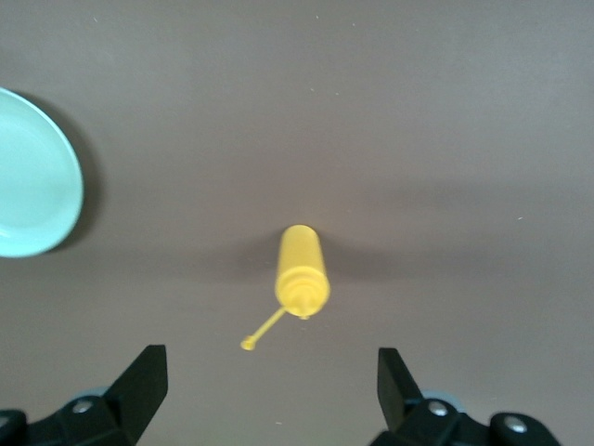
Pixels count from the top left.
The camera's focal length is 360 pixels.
how far ahead of the gripper tips is the yellow bottle at (303, 275) along its axis
I need it in millimetres.
159 mm or so.
Identify whether the yellow bottle at (303, 275) is left or right of the gripper in the image.
Right.
